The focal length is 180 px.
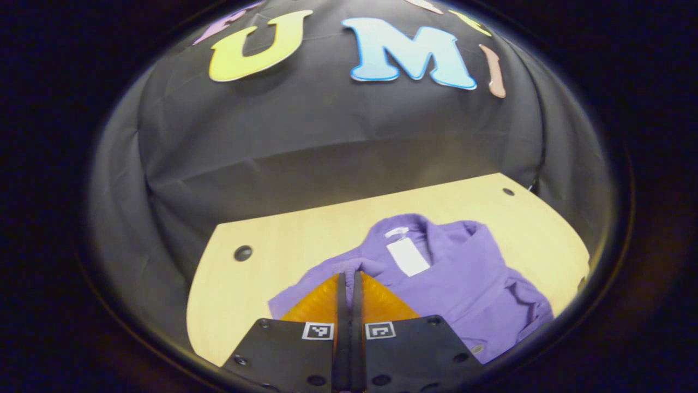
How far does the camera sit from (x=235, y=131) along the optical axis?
377 mm

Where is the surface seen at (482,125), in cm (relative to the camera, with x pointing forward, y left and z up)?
(44.0, -48.9, 31.1)

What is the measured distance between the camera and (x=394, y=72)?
1.102 feet

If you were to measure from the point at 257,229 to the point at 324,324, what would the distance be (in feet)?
1.356

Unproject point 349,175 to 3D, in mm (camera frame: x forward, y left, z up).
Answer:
(494, -4, 82)

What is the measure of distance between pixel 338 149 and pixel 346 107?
13.1 centimetres

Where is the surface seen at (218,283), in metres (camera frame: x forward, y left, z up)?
(0.251, 0.273, -0.198)

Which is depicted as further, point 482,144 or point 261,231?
point 482,144

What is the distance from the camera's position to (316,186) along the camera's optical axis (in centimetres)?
50.4

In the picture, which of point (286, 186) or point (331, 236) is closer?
point (331, 236)

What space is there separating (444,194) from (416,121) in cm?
26.6

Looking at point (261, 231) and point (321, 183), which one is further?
point (321, 183)

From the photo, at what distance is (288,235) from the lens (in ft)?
1.276

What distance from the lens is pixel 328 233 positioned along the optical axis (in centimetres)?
39.0

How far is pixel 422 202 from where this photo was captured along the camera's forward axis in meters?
0.467

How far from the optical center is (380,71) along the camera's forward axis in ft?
1.092

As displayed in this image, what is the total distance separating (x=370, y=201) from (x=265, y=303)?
0.392 metres

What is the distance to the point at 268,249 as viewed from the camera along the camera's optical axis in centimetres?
35.0

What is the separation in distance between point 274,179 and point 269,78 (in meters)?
0.335

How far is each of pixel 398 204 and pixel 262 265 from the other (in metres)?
0.385

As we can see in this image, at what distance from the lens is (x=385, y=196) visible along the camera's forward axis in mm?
510
